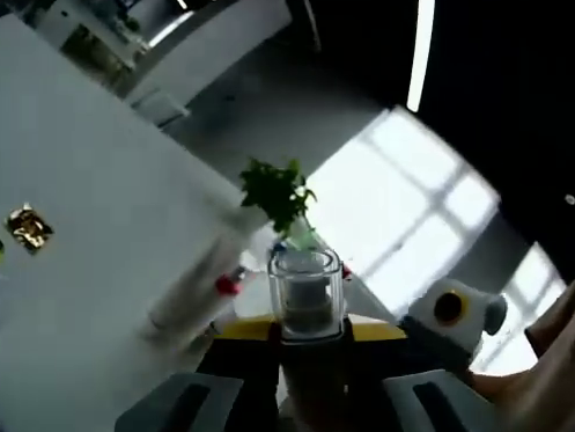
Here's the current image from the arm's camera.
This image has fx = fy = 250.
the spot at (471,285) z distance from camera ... 186 centimetres.
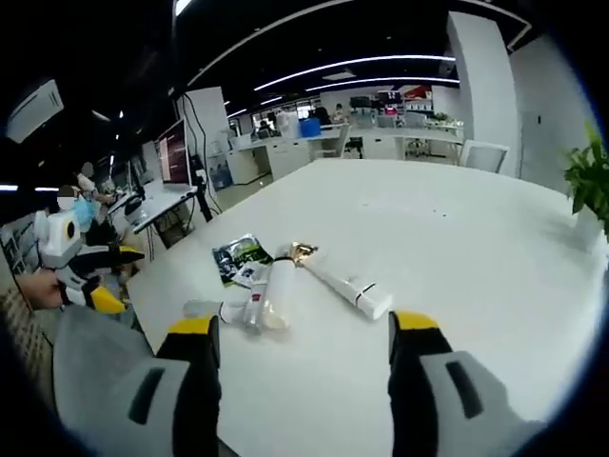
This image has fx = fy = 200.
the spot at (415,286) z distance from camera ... 28 centimetres.
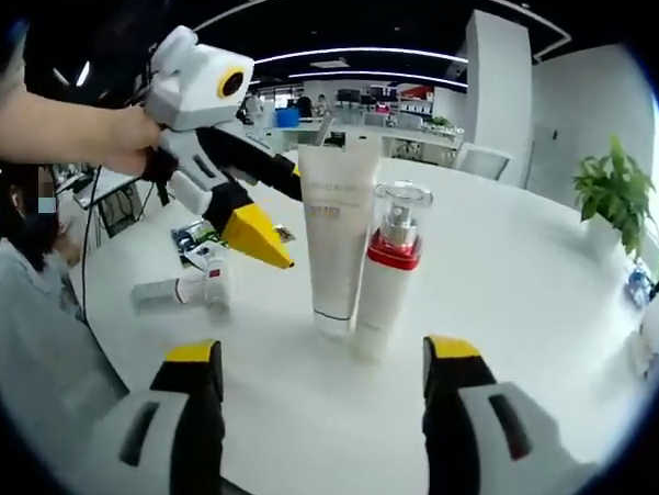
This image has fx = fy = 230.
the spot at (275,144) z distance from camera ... 254 centimetres.
